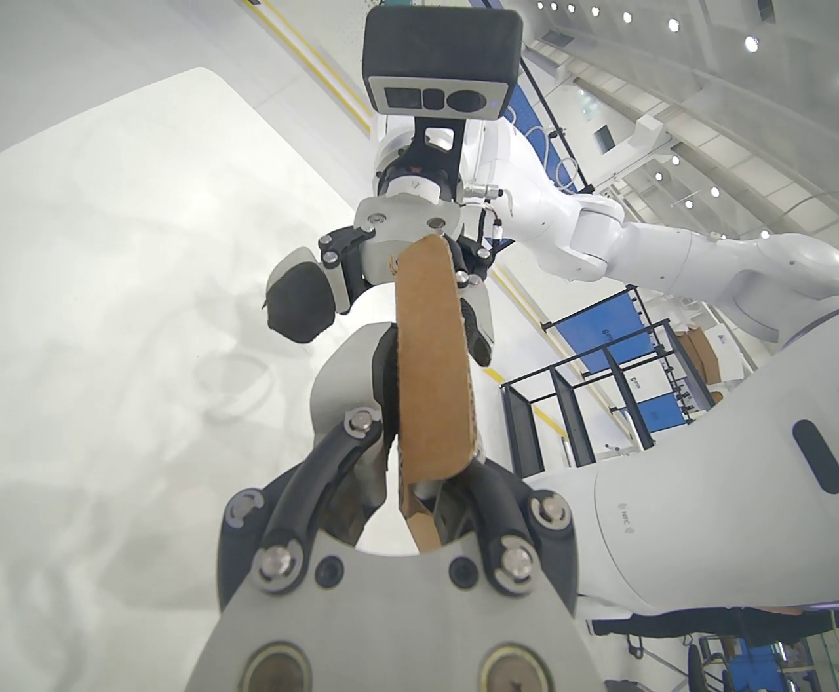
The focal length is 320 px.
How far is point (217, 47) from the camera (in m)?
1.513
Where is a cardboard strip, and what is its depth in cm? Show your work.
Pixel: (430, 366)
Opposite edges: (398, 376), (470, 373)
Span in the image = √((470 − 398)² + (376 − 373)²) = 72 px
Physical span ≈ 2.3 cm
Distance = focal length × physical span ÷ span in the image = 320 × 2.3 ÷ 72 = 10.2 cm
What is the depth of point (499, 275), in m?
3.510
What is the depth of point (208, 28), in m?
1.518
